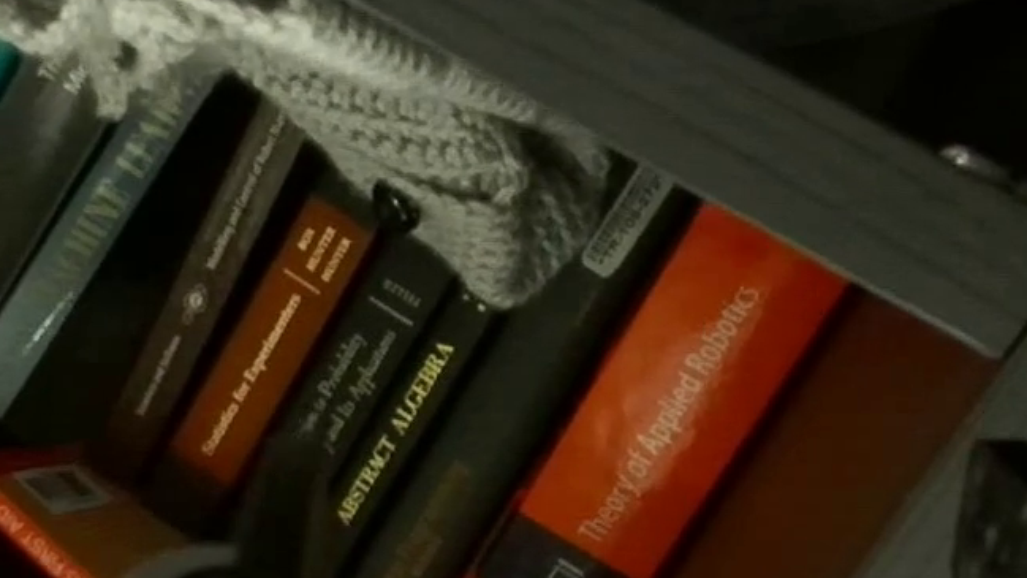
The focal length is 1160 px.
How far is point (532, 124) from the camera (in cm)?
31.3
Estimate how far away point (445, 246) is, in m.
0.343
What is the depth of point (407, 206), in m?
0.336
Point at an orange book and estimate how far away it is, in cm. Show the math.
Pixel: (739, 300)
Edges: (565, 429), (695, 513)
Span in the image = sqrt((695 - 565)**2 + (513 - 429)**2) = 155 px
True span ~ 4.8 cm
Depth = focal length * true span / span in the image = 1160 * 4.8 / 155 = 35.9 cm
